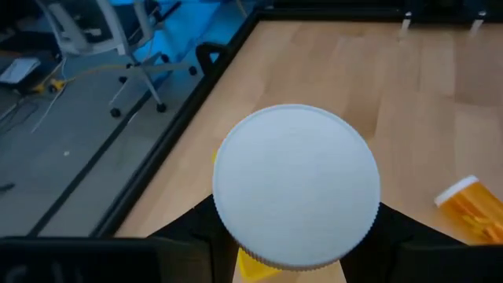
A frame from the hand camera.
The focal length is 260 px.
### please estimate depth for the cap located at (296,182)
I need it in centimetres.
Roughly 6.6 cm.

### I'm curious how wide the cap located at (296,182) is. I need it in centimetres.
Roughly 4.4 cm.

